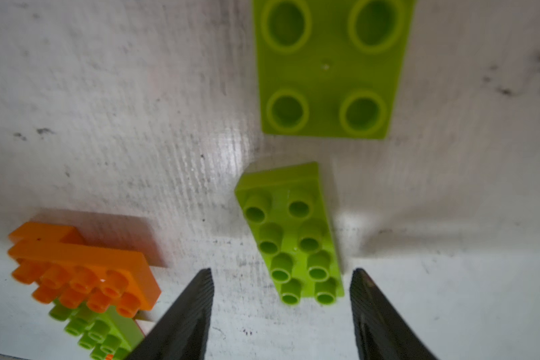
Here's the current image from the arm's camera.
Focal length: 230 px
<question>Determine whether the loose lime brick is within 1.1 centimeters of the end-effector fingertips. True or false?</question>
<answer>False</answer>
